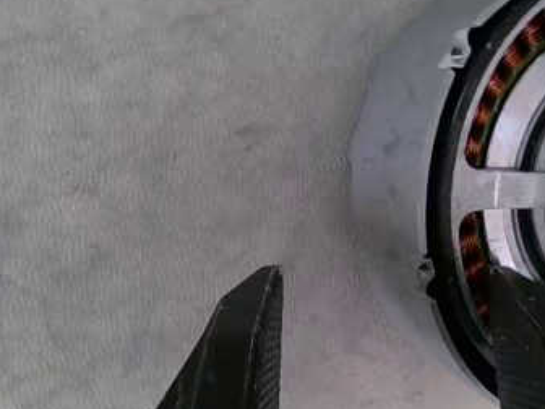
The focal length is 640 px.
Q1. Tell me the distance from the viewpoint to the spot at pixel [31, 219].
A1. About 10.2 centimetres

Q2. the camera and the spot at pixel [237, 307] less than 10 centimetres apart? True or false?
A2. True

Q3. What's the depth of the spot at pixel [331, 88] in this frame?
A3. About 11.8 centimetres

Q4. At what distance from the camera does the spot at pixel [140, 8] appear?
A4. About 10.3 centimetres

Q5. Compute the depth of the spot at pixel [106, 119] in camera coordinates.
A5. About 10.4 centimetres

